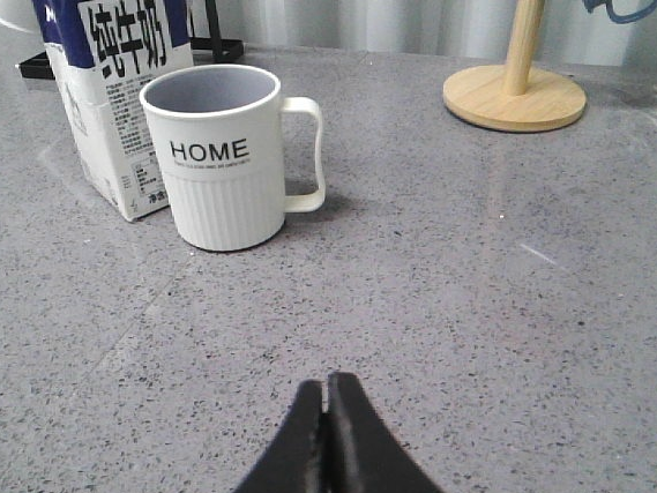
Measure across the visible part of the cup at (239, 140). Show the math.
Actual span ≈ 11.0 cm
Edge pixels: (218, 65), (268, 238)
Apparent span = sqrt((268 - 218)^2 + (238 - 65)^2) = 180 px
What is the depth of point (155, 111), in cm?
29.3
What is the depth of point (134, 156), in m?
0.368
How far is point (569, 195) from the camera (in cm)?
39.5
